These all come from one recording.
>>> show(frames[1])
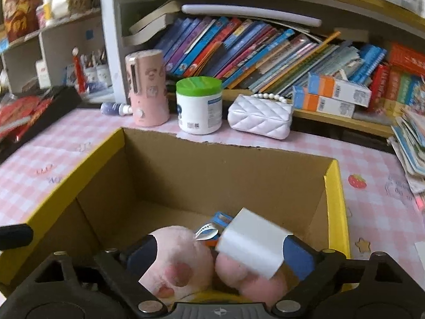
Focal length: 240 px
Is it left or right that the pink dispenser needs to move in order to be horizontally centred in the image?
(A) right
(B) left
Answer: A
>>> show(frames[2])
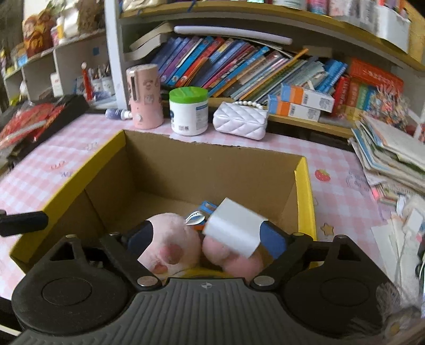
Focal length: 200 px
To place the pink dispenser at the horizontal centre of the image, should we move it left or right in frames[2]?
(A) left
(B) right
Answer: B
